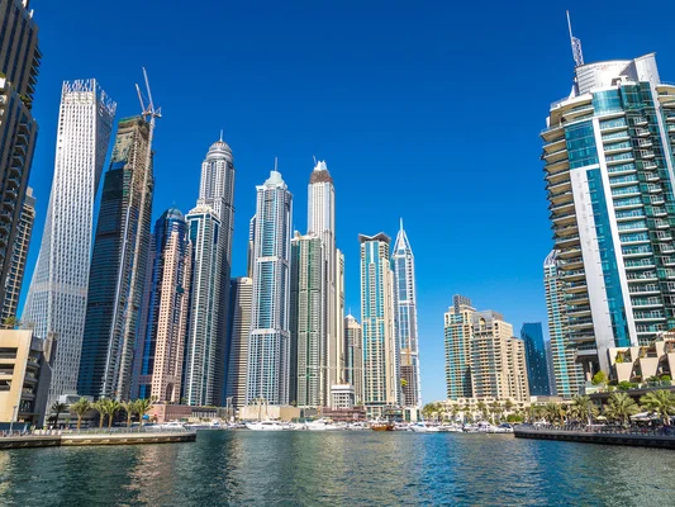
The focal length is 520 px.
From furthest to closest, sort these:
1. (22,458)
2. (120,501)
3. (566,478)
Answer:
(22,458)
(566,478)
(120,501)

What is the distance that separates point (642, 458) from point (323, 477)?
4190 centimetres

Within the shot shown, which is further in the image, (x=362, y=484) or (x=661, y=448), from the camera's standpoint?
(x=661, y=448)

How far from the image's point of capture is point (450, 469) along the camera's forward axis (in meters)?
72.0

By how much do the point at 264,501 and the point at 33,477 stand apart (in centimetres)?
2770

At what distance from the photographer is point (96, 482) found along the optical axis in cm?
5414

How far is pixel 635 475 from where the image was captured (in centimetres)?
5382

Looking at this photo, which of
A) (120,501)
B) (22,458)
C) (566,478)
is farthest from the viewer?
(22,458)

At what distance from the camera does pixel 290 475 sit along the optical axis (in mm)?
65179

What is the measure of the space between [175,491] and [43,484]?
13231 mm

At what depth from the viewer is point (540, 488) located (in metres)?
51.5

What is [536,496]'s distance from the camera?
156 ft

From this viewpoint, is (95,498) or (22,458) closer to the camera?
(95,498)

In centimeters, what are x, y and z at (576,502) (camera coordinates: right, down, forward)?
(1998, 2079, 4340)

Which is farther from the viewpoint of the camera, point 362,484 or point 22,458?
point 22,458

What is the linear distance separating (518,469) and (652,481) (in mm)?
19888

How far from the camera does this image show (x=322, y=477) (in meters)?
64.2

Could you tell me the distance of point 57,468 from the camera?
210 feet

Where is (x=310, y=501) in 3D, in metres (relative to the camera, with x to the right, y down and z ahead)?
(-2.37, 22.04, 46.27)

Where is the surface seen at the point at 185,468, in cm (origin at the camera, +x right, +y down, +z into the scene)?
(-2039, 2883, 6982)

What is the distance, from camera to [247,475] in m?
65.6

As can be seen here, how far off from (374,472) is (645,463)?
3325cm

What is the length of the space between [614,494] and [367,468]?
37037 millimetres
